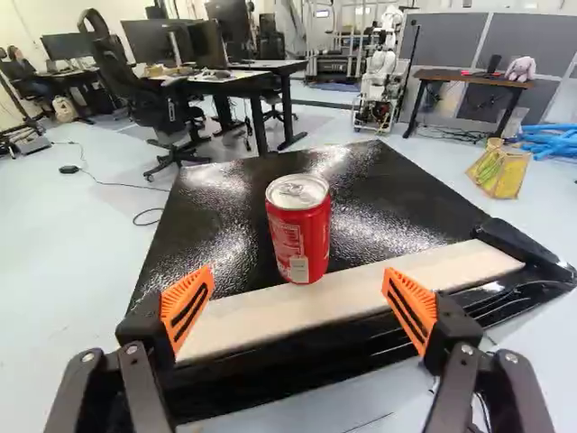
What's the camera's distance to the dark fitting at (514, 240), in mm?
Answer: About 248 mm from the camera.
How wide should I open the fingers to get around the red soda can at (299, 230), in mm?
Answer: That'd be about 53 mm.
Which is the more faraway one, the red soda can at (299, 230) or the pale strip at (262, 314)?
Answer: It would be the pale strip.
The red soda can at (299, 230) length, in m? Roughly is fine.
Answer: I'd put the red soda can at (299, 230) at 0.11 m.
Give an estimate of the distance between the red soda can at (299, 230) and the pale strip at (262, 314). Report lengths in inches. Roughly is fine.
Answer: Close to 4 in.
